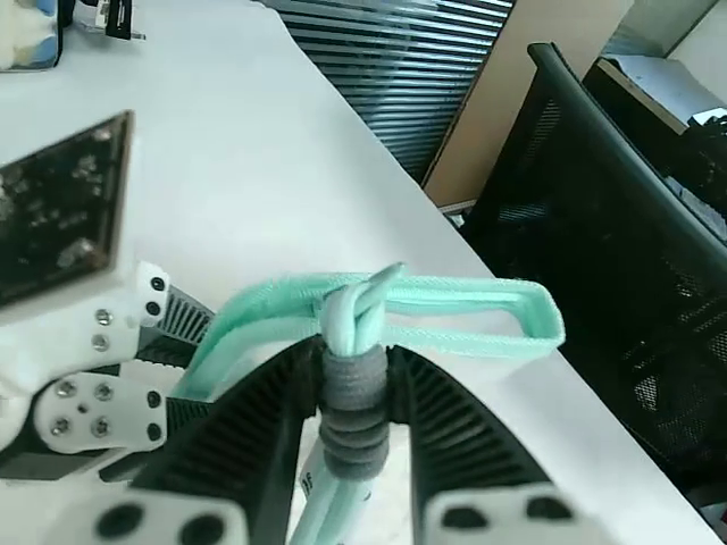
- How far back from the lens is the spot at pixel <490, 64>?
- 1065 millimeters
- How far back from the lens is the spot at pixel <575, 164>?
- 502 millimeters
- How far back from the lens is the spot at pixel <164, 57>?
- 552 millimeters
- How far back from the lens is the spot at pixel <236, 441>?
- 95 millimeters
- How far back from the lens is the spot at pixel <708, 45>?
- 1623 millimeters
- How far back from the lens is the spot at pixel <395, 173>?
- 602 millimeters
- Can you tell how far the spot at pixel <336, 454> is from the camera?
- 128 millimeters
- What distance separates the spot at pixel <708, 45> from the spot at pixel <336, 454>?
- 1990 millimeters
